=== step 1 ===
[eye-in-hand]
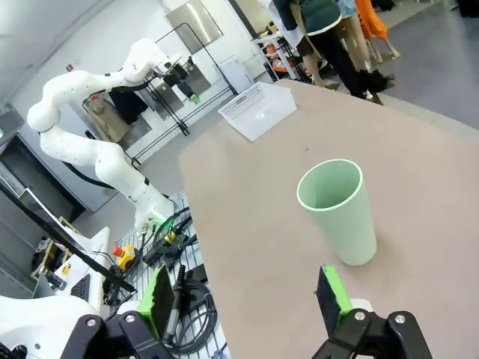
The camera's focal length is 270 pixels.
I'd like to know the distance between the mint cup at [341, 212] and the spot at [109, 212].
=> That's roughly 4.00 m.
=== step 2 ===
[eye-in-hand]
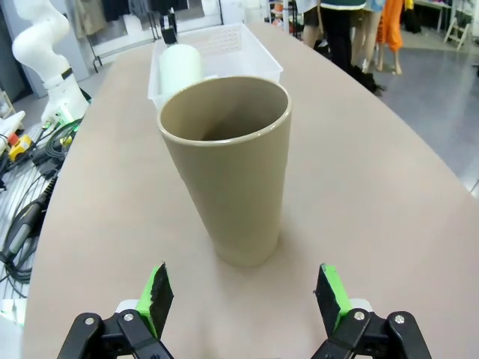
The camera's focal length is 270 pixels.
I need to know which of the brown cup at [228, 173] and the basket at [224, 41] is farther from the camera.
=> It would be the basket.
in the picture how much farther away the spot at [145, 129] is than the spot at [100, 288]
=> Close to 0.20 m.
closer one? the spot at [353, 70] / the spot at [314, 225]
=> Going with the spot at [314, 225].
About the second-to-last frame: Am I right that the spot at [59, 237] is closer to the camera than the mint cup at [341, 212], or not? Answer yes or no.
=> no
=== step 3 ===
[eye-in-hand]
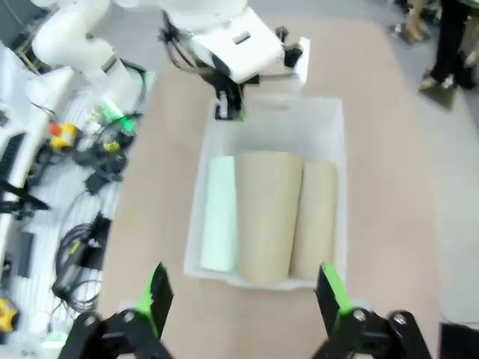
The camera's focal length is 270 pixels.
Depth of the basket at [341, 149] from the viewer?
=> 0.37 m, roughly.
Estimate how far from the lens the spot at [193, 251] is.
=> 0.39 m.
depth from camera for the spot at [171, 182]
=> The depth is 0.49 m.
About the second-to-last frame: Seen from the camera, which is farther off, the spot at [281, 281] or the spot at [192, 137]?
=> The spot at [281, 281] is farther.
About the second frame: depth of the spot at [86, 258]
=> It's roughly 0.28 m from the lens.
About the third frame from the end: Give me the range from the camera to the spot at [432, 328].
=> The spot at [432, 328] sits about 0.26 m away.
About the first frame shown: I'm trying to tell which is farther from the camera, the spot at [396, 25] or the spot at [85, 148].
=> That would be the spot at [396, 25].
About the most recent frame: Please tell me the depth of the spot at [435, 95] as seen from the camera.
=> 1.41 m or so.
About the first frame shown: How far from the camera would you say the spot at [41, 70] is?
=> The camera is 2.95 m from the spot at [41, 70].
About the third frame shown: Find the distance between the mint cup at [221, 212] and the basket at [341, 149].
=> Estimated: 0.19 m.
